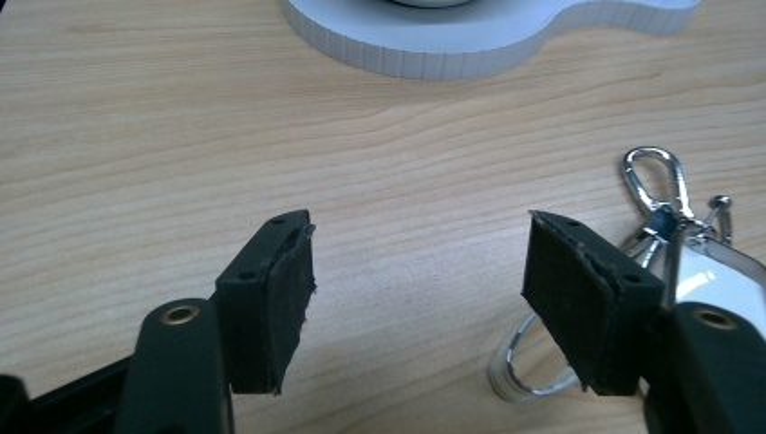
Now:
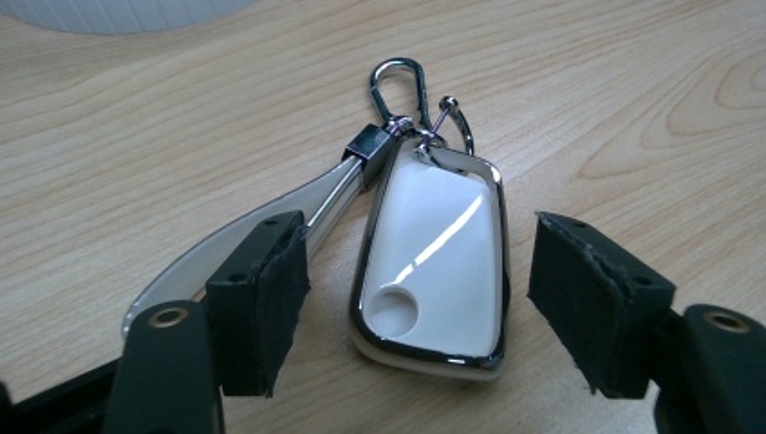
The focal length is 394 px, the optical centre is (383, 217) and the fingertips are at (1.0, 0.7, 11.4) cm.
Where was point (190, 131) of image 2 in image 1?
[469, 173]
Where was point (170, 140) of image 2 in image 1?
[454, 178]
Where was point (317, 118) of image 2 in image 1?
[575, 185]
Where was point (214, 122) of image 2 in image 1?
[488, 170]
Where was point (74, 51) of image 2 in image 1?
[368, 86]
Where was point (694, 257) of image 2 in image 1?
out of view
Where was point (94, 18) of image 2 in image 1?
[389, 62]
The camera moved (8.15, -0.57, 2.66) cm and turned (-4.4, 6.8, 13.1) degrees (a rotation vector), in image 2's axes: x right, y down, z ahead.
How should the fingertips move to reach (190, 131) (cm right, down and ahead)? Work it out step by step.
Same point in image 1: (469, 173)
Lens distortion: small
Without the rotation = (469, 173) rotated by (4.4, -6.8, -13.1) degrees = (407, 130)
Disparity in x = 407 - 190 = 217 px
Pixels from centre = 407 - 383 = 24 px
Depth = (focal length × move right - pixels from centre × move ahead) / disparity = (394 × 8.15 - 24 × 2.66) / 217 = (3211.1 - 63.84) / 217 = 3147.26 / 217 = 14.5 cm
Right of the camera = (x - centre x) × depth / focal length = (190 - 383) × 14.5 / 394 = -7.1 cm
Down from the camera = (y - centre y) × depth / focal length = (131 - 217) × 14.5 / 394 = -3.2 cm
Offset = (right, down, depth) - fingertips = (-7.1, -3.2, 14.5) - (1.0, 0.7, 11.4) = (-8.1, -3.9, 3.1) cm
Is that point where the fingertips would close? no
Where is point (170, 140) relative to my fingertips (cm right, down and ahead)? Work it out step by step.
Same point in image 1: (454, 178)
Lens distortion: small
Without the rotation = (454, 178) rotated by (4.4, -6.8, -13.1) degrees = (393, 138)
Disparity in x = 393 - 170 = 223 px
Pixels from centre = 393 - 383 = 10 px
Depth = (focal length × move right - pixels from centre × move ahead) / disparity = (394 × 8.15 - 10 × 2.66) / 223 = (3211.1 - 26.6) / 223 = 3184.5 / 223 = 14.3 cm
Right of the camera = (x - centre x) × depth / focal length = (170 - 383) × 14.3 / 394 = -7.7 cm
Down from the camera = (y - centre y) × depth / focal length = (140 - 217) × 14.3 / 394 = -2.8 cm
Offset = (right, down, depth) - fingertips = (-7.7, -2.8, 14.3) - (1.0, 0.7, 11.4) = (-8.7, -3.5, 2.9) cm
Is that point where the fingertips would close? no
